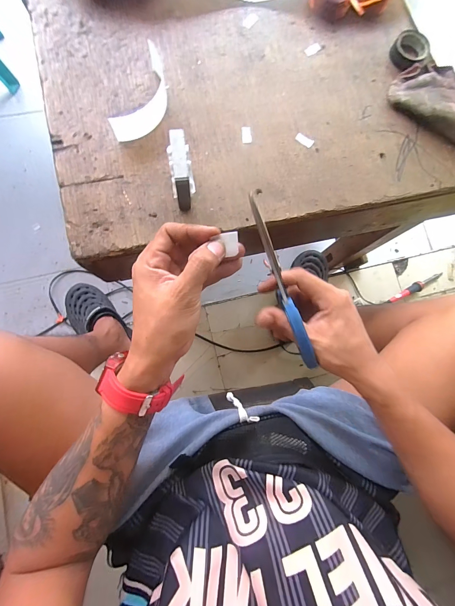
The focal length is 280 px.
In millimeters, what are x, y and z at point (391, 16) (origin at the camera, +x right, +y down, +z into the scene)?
(238, -417, 406)

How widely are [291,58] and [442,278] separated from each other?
0.827m

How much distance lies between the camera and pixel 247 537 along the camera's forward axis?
0.937 feet

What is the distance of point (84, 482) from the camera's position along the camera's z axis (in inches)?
9.86

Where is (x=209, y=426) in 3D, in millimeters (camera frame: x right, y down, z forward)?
(-26, 174, 393)

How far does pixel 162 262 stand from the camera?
0.249 m

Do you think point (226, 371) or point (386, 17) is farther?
point (226, 371)

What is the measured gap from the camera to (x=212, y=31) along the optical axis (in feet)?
1.213

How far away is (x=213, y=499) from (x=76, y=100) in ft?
1.634

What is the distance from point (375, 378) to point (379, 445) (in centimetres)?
16.3

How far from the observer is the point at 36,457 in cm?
29.7

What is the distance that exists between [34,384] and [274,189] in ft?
1.106

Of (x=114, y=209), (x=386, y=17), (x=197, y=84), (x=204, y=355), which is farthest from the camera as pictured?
(x=204, y=355)

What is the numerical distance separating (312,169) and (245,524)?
418 millimetres

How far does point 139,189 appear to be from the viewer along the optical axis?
0.331 meters

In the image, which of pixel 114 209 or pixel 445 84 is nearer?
pixel 114 209

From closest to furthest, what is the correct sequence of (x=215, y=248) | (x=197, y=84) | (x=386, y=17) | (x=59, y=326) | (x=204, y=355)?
(x=215, y=248), (x=197, y=84), (x=386, y=17), (x=204, y=355), (x=59, y=326)

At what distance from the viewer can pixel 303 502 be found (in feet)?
0.946

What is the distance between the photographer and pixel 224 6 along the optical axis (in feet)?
1.231

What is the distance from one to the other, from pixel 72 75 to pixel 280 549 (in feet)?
1.875

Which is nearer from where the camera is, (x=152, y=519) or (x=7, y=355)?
(x=7, y=355)

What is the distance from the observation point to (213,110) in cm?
35.4

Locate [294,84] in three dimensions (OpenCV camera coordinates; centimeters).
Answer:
(8.9, -28.9, 37.0)
